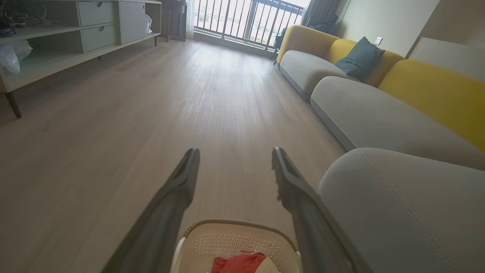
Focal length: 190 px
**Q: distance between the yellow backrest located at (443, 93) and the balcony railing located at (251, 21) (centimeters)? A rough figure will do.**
268 centimeters

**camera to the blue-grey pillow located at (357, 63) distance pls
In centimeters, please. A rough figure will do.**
160 centimeters

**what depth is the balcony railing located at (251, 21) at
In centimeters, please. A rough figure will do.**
298 centimeters

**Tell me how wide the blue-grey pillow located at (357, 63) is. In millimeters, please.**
322 millimeters

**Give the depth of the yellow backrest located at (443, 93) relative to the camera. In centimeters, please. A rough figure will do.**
105 centimeters

